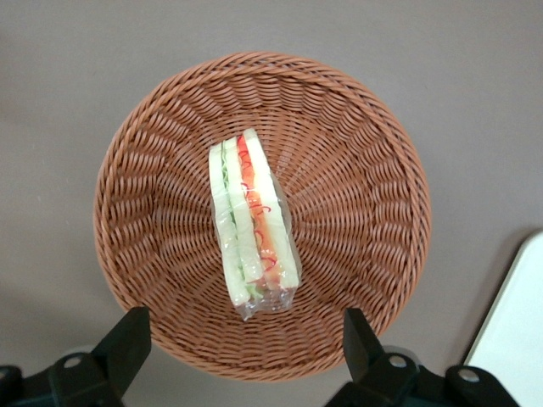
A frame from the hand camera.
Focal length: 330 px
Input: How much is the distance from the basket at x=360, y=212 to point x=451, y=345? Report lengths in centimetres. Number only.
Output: 19.0
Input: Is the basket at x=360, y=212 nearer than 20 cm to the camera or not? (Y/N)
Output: N
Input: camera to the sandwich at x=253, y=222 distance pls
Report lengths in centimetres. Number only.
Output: 23.7
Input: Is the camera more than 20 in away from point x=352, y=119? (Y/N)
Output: N
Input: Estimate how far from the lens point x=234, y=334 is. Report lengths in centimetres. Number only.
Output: 33.1
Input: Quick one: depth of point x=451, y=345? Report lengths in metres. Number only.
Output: 0.361
